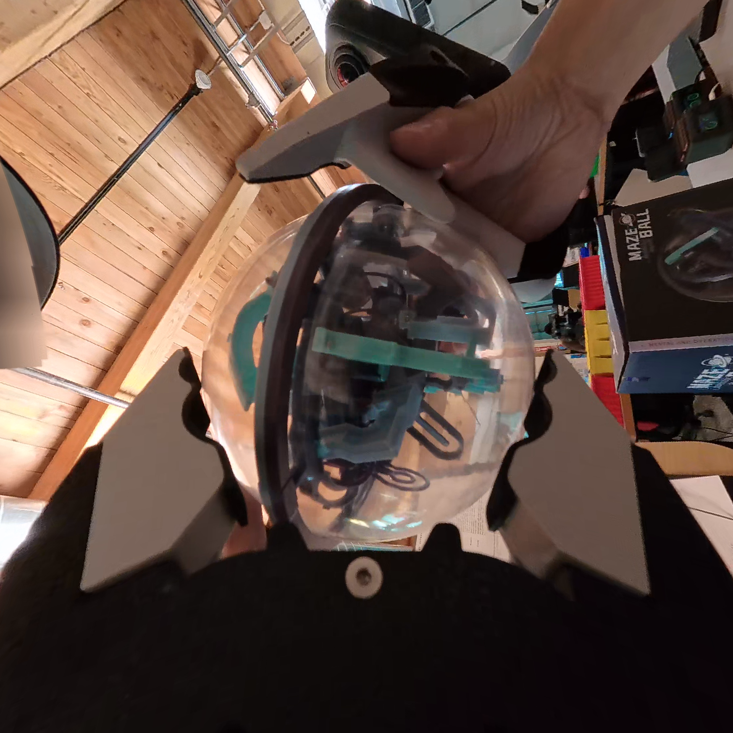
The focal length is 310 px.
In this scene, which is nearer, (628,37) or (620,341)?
(628,37)

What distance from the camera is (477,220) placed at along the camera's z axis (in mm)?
158

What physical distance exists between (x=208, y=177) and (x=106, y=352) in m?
1.700

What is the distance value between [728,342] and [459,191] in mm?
287

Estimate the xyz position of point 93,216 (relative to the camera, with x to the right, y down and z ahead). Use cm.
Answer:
(-176.1, -96.8, 198.2)

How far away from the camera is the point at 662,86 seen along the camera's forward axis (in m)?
0.752

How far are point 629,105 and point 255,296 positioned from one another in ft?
12.484

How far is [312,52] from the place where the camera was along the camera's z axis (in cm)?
273.6

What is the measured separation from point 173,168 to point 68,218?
88.5cm

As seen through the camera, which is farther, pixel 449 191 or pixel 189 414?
pixel 449 191

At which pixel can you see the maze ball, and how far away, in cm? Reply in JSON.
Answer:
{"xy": [369, 357], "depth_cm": 9.4}

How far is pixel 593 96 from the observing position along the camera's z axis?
0.482ft

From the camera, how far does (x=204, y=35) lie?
2.679 metres

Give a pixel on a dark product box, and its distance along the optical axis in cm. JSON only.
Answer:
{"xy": [674, 301], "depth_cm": 28.8}

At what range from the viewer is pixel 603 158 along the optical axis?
2.375m

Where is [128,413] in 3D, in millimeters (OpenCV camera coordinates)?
(-68, 13, 87)

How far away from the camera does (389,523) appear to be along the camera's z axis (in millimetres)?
109

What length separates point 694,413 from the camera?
82.11 inches

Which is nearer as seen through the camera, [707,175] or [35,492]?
[707,175]
